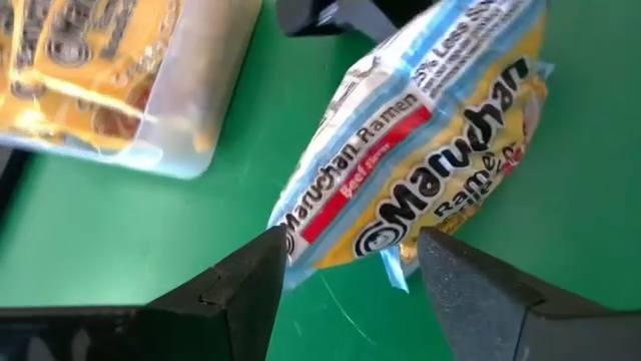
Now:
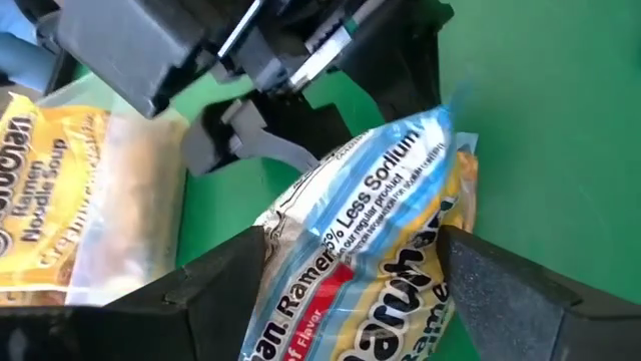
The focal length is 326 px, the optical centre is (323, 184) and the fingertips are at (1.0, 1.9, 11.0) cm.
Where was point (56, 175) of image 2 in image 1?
[135, 5]
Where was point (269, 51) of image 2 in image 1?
out of view
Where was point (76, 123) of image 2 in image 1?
out of view
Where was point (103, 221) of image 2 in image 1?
[176, 59]
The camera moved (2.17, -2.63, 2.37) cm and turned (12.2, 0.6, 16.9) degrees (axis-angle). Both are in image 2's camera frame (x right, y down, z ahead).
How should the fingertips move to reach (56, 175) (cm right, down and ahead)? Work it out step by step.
Match in image 1: (135, 5)
Lens distortion: small
Corrected for the turn = (135, 5) rotated by (-12.2, -0.6, -16.9) degrees = (112, 142)
Shift in x = 112 − 56 = 56 px
Pixels from centre = 112 − 323 = -211 px
Depth = (focal length × move right − pixels from centre × move ahead) ÷ shift = (326 × 2.17 − (-211) × 2.37) ÷ 56 = (707.42 − (-500.07)) ÷ 56 = 1207.49 ÷ 56 = 21.6 cm
Right of the camera ≈ -18.0 cm
Down from the camera ≈ -0.6 cm
From the fingertips = (right, down, depth) − fingertips = (-18.0, -0.6, 21.6) − (1.0, 1.9, 11.0) = (-19.0, -2.5, 10.6) cm
Between the fingers? no
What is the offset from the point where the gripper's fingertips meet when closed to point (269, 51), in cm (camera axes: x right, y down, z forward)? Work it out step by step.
Match in image 1: out of view, so can't triangulate
Depth ≈ 11.3 cm
Right of the camera = (x − centre x) × depth ÷ focal length = (269 − 323) × 11.3 ÷ 326 = -1.9 cm
Down from the camera = (y − centre y) × depth ÷ focal length = (51 − 184) × 11.3 ÷ 326 = -4.6 cm
From the fingertips = (right, down, depth) − fingertips = (-1.9, -4.6, 11.3) − (1.0, 1.9, 11.0) = (-2.9, -6.5, 0.3) cm
Between the fingers? no
